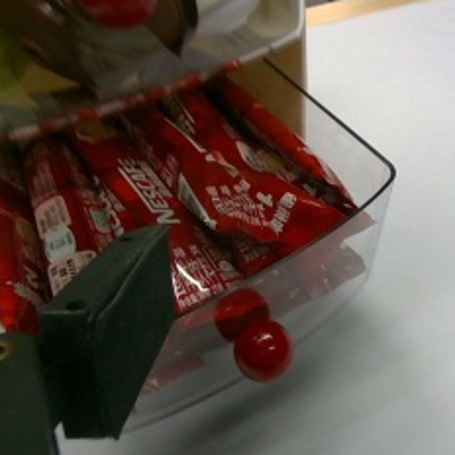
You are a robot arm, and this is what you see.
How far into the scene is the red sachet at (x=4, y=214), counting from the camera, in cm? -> 13.4
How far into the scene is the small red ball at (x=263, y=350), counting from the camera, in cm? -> 11.9
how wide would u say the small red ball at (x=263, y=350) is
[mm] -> 16
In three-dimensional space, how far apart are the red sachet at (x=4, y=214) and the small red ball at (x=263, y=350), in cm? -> 9.3
